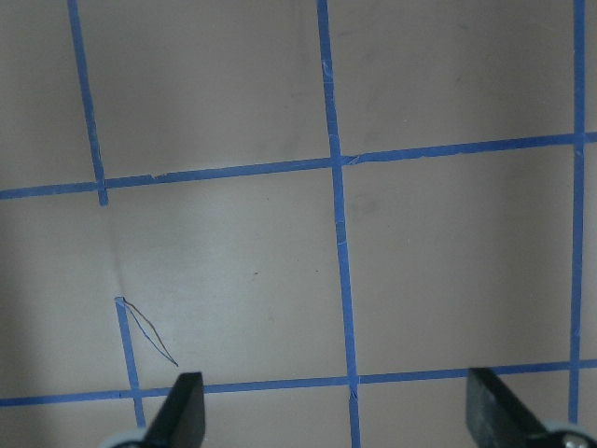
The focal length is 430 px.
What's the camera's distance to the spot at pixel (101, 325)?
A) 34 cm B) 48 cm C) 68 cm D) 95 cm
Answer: B)
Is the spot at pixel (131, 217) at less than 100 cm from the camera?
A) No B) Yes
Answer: B)
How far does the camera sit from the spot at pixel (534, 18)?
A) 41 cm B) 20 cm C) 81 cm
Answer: A)
